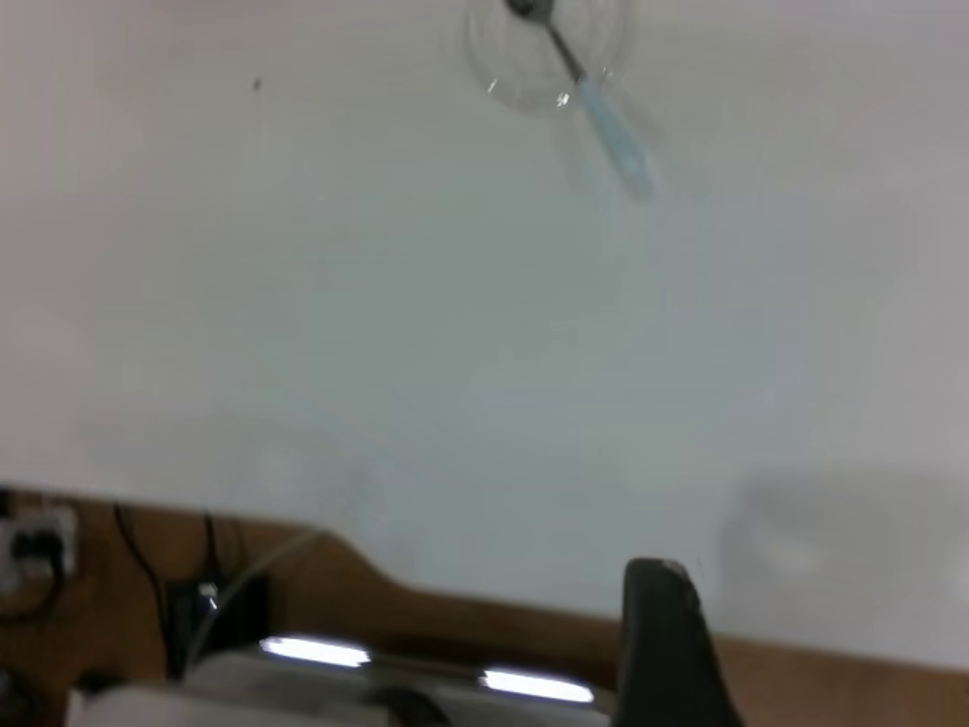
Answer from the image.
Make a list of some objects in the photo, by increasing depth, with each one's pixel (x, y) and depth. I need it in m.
1. spoon with blue handle: [626, 153], 0.464 m
2. clear glass bowl: [514, 59], 0.480 m

